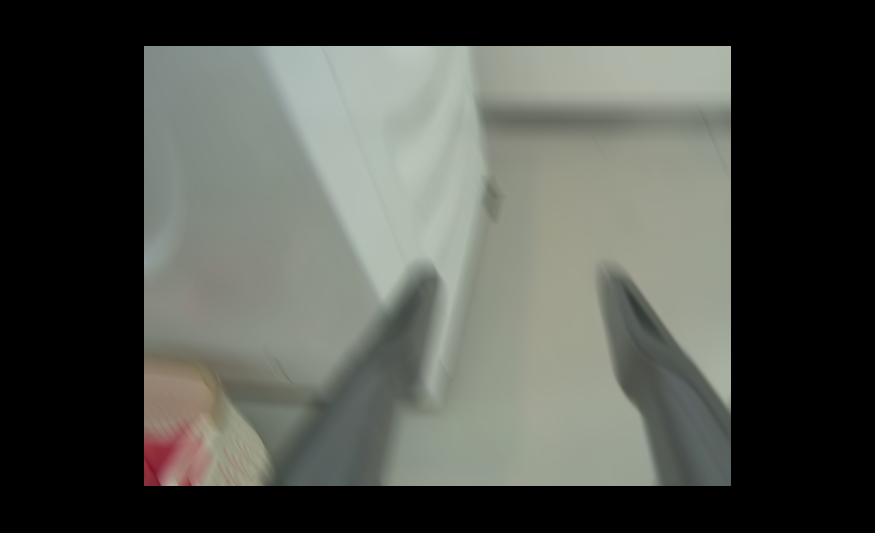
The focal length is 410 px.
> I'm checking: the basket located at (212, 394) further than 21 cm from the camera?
yes
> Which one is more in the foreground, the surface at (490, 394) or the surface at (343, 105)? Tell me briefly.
The surface at (343, 105) is closer.
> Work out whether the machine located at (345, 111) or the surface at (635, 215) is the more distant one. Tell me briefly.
Looks like the surface at (635, 215).
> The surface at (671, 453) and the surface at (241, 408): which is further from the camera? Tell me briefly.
The surface at (241, 408) is the farther one.
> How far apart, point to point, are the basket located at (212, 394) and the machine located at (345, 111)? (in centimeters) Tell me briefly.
It comes to 28.6 cm.
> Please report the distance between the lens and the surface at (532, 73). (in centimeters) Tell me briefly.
That's 79.8 cm.
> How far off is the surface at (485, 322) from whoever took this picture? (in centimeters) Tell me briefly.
About 59.0 cm from the camera.
